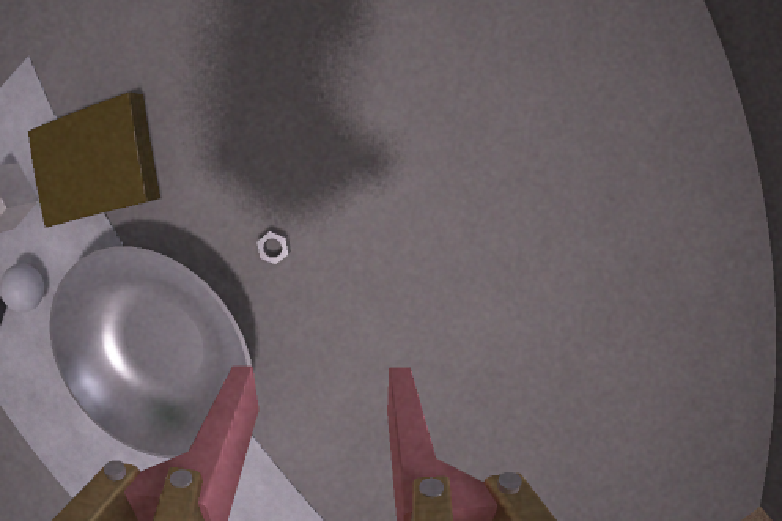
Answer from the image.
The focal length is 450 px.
Q1. Find the gripper-frame vertical offset from the pointing axis to the box at pixel 95,161. In mm, please. Format: JSON Use signs: + is down.
A1. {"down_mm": -47}

Q2. Find the gripper-frame vertical offset from the pointing axis to the cube at pixel 0,199. In mm, please. Format: JSON Count down as positive.
A2. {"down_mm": -29}

Q3. How far left or right should I steer the arm to line up with the cube at pixel 0,199 in mm? Format: JSON Positive means right.
A3. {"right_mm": -253}

Q4. Check: the bowl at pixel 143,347 lies to the left of the end effector? Format: JSON
A4. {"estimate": true}

